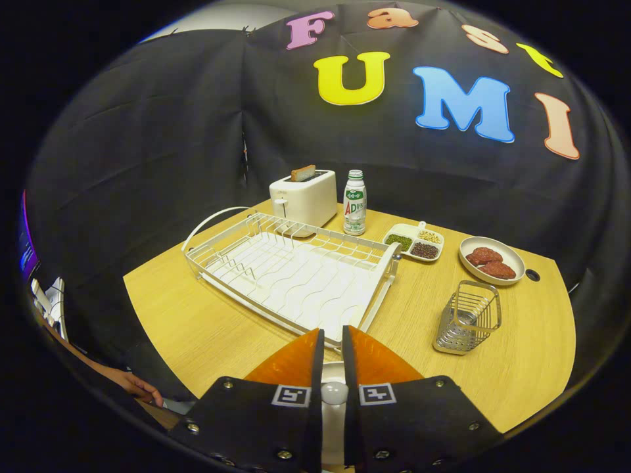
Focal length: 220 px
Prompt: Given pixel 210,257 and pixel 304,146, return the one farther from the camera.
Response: Pixel 304,146

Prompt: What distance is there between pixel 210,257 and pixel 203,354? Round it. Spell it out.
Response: Thirty centimetres

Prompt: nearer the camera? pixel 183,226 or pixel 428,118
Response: Pixel 428,118

